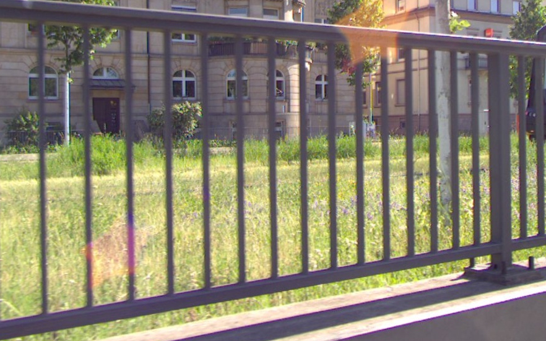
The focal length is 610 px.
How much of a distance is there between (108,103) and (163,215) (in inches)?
165

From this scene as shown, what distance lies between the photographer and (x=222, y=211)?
559 centimetres

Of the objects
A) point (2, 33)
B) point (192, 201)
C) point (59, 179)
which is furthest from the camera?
point (2, 33)

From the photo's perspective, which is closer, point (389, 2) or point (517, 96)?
point (517, 96)

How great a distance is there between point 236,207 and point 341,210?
3.44 feet

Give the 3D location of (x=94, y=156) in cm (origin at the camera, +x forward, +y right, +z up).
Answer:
(1344, -393, 31)

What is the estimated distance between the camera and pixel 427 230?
440 centimetres

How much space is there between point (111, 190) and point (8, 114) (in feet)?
80.3

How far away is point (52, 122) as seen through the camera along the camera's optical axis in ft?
108

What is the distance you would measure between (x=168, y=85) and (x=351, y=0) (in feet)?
64.7

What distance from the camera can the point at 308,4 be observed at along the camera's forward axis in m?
42.9

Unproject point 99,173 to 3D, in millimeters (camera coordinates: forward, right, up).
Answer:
(11859, -3356, -45)

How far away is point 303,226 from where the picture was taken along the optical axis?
5.30 meters

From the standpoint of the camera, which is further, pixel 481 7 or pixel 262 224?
pixel 481 7

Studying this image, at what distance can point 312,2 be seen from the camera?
43.3 metres

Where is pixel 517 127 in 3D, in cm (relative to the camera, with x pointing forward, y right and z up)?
(285, 115, 19)

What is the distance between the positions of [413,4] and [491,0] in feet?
28.7

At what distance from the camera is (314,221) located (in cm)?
518

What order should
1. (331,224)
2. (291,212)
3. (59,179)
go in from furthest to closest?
1. (59,179)
2. (291,212)
3. (331,224)

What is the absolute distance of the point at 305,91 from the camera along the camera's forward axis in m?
42.0

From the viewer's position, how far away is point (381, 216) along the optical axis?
5.26 m

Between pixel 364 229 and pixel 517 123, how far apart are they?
8.21 feet

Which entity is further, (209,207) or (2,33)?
(2,33)
